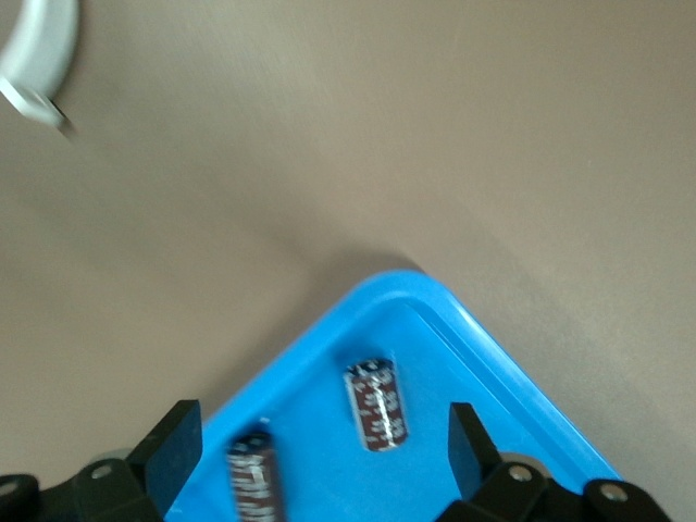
Robot, how far up or down in your own frame do you need to shift to line up with the white curved clip? I need it in m. No need to be exact.
=> up: 0.18 m
Compute the lateral displacement of the white curved clip from the center of the fingertips. I need it in m. No need to be exact.
=> left: 0.17 m
need to line the fingers up with the electrolytic capacitor seen at 371,380, which way, left or right?
=> right
How far does the hand need to go straight ahead to be even with the electrolytic capacitor seen at 371,380? I need it in m. No need to be exact.
=> 0.07 m
Measured only along the gripper's pointing direction, how far away from the fingertips is the white curved clip? I need it in m. No need to be exact.
=> 0.09 m
